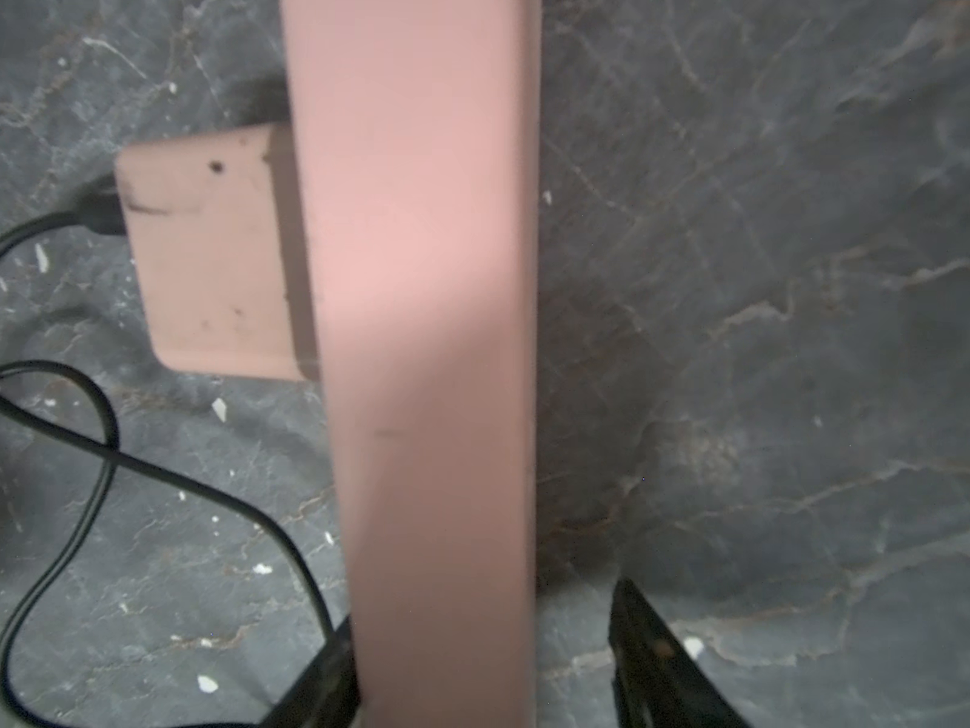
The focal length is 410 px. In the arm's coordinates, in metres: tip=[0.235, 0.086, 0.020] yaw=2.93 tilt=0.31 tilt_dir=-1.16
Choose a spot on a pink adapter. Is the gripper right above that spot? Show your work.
Pink adapter: at (212, 252)
Spot straight below the gripper: (520, 557)
Offset right in the picture ~ -0.053 m
Offset up in the picture ~ 0.072 m
Picture right, in the arm's axes = (cos(yaw), sin(yaw)) = (cos(2.93), sin(2.93)) = (-0.978, 0.210)
Picture up, in the arm's axes = (-sin(yaw), cos(yaw)) = (-0.210, -0.978)
Move = offset right * picture right + offset up * picture up = -0.053 * (-0.978, 0.210) + 0.072 * (-0.210, -0.978) = (0.037, -0.082) m
Target = tip + move = (0.235, 0.086) + (0.037, -0.082) = (0.272, 0.004) m
Distance to move = sqrt(0.037**2 + (-0.082)**2) = 0.090 m
Lined up (within 0.02 m)? 0.090 >= 0.02, so no
